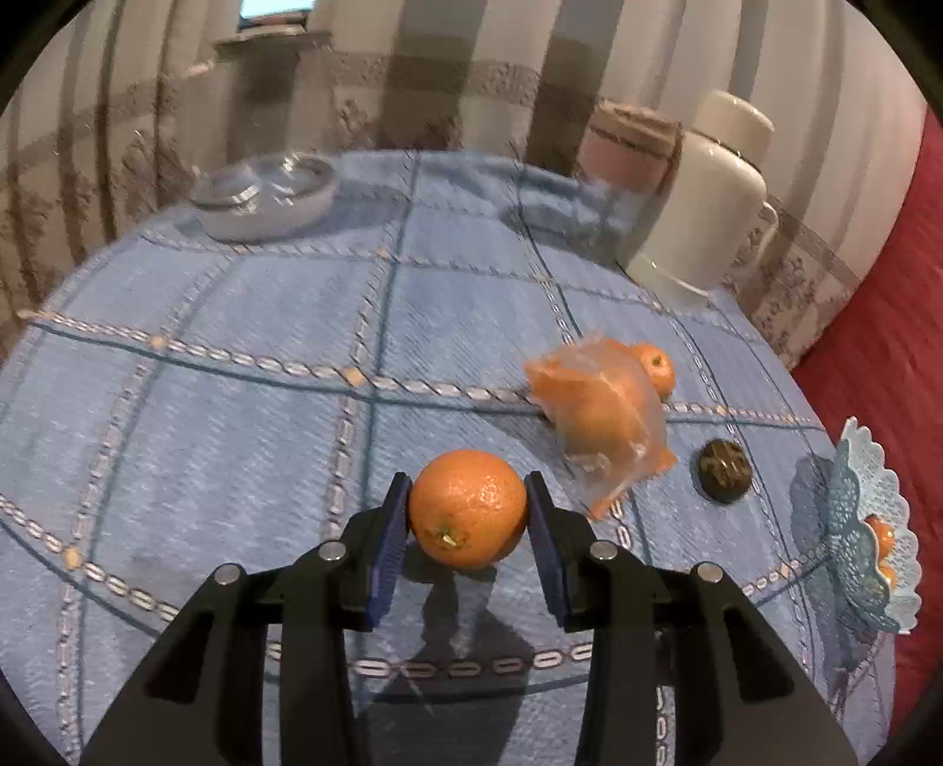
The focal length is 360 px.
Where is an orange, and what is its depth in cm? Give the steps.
Position in the image: (466, 498)
Endpoints: (408, 509), (526, 509)
Span in the image = 526 − 408 = 118 px
Actual span ≈ 3.6 cm
Distance = focal length × actual span / span in the image = 360 × 3.6 / 118 = 11.0 cm
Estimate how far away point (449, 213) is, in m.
0.34
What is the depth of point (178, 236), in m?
0.23
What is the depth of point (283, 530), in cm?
12.0
